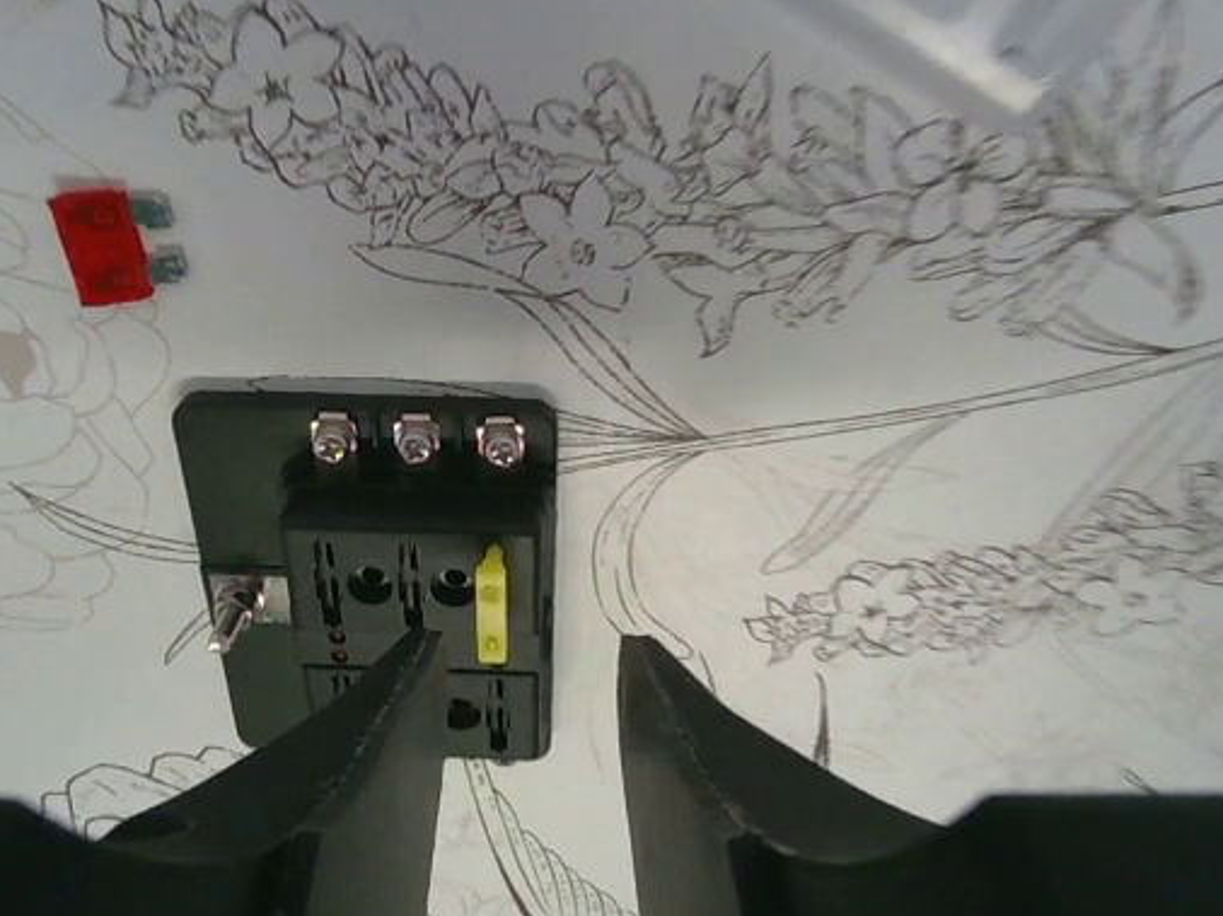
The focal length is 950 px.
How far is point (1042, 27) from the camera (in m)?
0.138
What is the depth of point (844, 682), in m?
0.204
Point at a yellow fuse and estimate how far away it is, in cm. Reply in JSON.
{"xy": [494, 569], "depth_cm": 15.9}
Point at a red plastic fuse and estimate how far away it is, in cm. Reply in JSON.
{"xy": [100, 238], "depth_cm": 15.8}
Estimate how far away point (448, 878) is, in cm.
24.3
